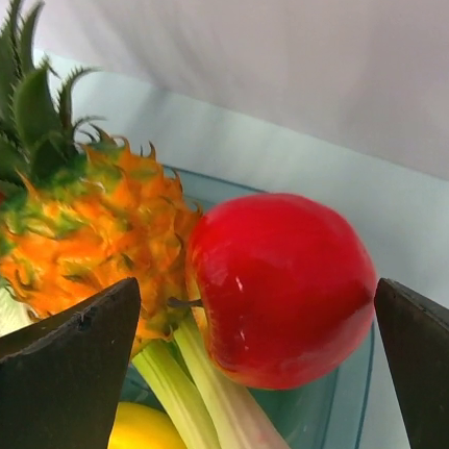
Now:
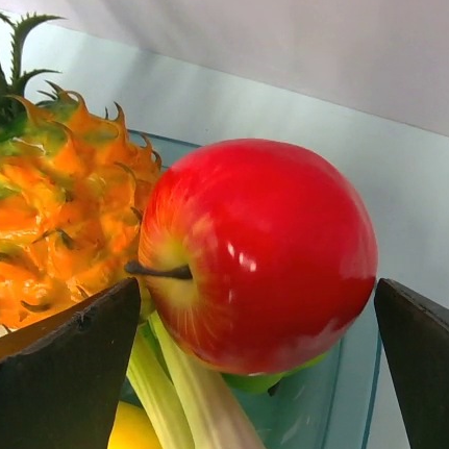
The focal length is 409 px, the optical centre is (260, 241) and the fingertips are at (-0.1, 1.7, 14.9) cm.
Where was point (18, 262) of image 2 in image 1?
[88, 282]
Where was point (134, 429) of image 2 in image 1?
[153, 428]
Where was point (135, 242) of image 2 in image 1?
[177, 262]
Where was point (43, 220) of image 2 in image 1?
[107, 246]
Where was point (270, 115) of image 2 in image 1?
[273, 150]
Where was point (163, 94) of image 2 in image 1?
[175, 127]
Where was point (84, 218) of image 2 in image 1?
[138, 243]
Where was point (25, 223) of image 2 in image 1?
[93, 249]
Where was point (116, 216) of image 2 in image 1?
[160, 240]
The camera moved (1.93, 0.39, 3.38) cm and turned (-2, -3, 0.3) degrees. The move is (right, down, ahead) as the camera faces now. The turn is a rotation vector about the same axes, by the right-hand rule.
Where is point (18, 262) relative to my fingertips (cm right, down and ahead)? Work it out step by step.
In image 1: (88, 282)
Lens distortion: small
Without the rotation = (88, 282) rotated by (2, 3, -0.3) degrees = (113, 268)
Parallax in x = 113 − 18 = 95 px
Pixels from centre = 113 − 260 = -147 px
Depth = (focal length × move right − pixels from centre × move ahead) ÷ parallax = (409 × 1.93 − (-147) × 3.38) ÷ 95 = (789.37 − (-496.86)) ÷ 95 = 1286.23 ÷ 95 = 13.5 cm
Right of the camera = (x − centre x) × depth ÷ focal length = (18 − 260) × 13.5 ÷ 409 = -8.0 cm
Down from the camera = (y − centre y) × depth ÷ focal length = (262 − 241) × 13.5 ÷ 409 = 0.7 cm
Offset = (right, down, depth) − fingertips = (-8.0, 0.7, 13.5) − (-0.1, 1.7, 14.9) = (-7.9, -1.0, -1.4) cm
If I closed now, would that point be between the fingertips? no
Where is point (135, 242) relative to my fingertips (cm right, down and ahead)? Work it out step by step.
In image 1: (177, 262)
Lens distortion: small
Without the rotation = (177, 262) rotated by (2, 3, -0.3) degrees = (199, 248)
Parallax in x = 199 − 135 = 64 px
Pixels from centre = 199 − 260 = -61 px
Depth = (focal length × move right − pixels from centre × move ahead) ÷ parallax = (409 × 1.93 − (-61) × 3.38) ÷ 64 = (789.37 − (-206.18)) ÷ 64 = 995.55 ÷ 64 = 15.6 cm
Right of the camera = (x − centre x) × depth ÷ focal length = (135 − 260) × 15.6 ÷ 409 = -4.8 cm
Down from the camera = (y − centre y) × depth ÷ focal length = (242 − 241) × 15.6 ÷ 409 = 0.0 cm
Offset = (right, down, depth) − fingertips = (-4.8, 0.0, 15.6) − (-0.1, 1.7, 14.9) = (-4.7, -1.7, 0.7) cm
If I closed now, would that point be between the fingertips? no
